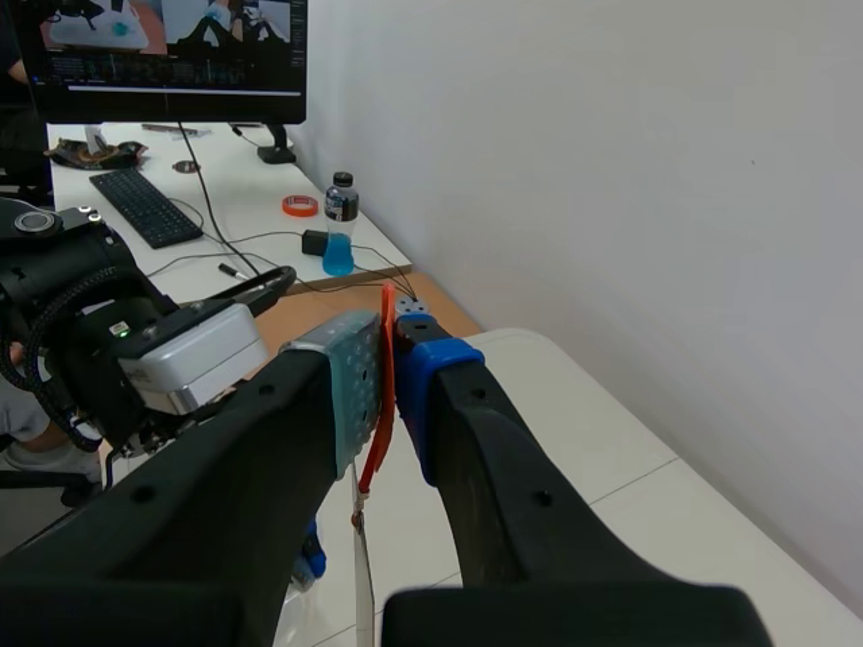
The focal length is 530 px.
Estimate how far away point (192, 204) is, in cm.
129.4
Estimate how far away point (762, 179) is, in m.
0.59
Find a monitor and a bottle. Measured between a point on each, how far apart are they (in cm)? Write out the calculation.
Monitor: pixel (103, 59), depth ≈ 113.8 cm
Bottle: pixel (343, 198), depth ≈ 104.8 cm
Difference in the image plane ≈ 63.7 cm
Depth difference = 113.8 - 104.8 = 9.0 cm
Straight-line distance = √(difference in the image plane² + depth difference²) = √(63.7² + 9.0²) = 64.3 cm
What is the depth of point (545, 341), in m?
0.73
